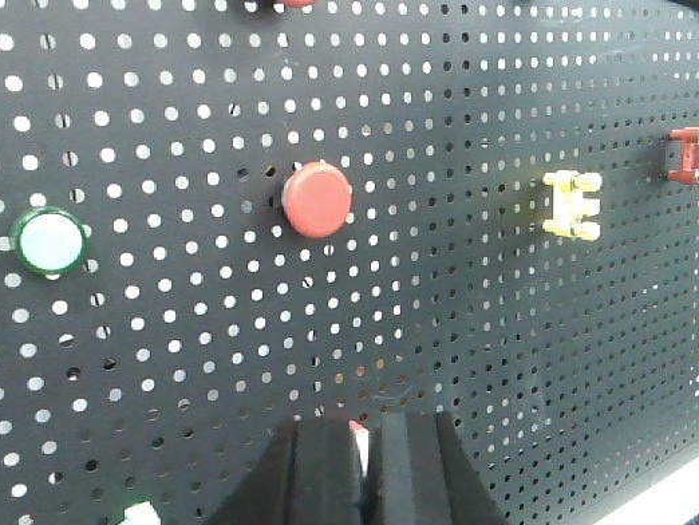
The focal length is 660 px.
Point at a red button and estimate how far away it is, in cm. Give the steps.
Pixel: (316, 198)
Opposite edges: (291, 226), (343, 174)
Size in pixels = sqrt((343 - 291)**2 + (226 - 174)**2) = 74 px
Actual size ~ 3.8 cm
Distance = focal length * actual size / size in pixels = 660 * 3.8 / 74 = 33.9 cm
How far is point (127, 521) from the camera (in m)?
0.322
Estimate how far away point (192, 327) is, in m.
0.329
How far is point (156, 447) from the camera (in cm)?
33.1
